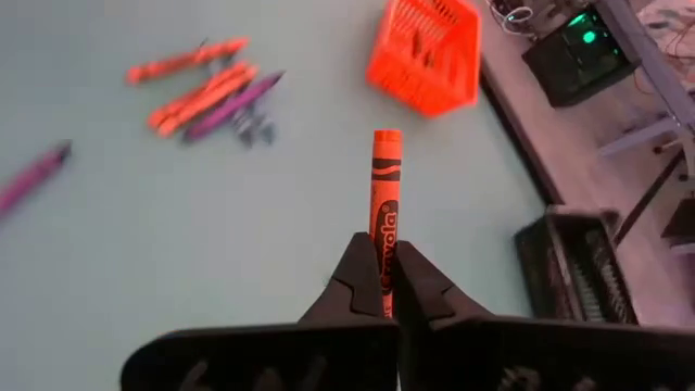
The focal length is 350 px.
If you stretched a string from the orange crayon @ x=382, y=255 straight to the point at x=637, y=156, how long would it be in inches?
123.7
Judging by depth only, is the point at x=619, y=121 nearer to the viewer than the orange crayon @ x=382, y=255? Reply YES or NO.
NO
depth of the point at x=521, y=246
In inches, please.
15.5
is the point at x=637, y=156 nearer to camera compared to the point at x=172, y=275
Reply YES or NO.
NO
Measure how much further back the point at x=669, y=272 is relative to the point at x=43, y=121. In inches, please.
73.6
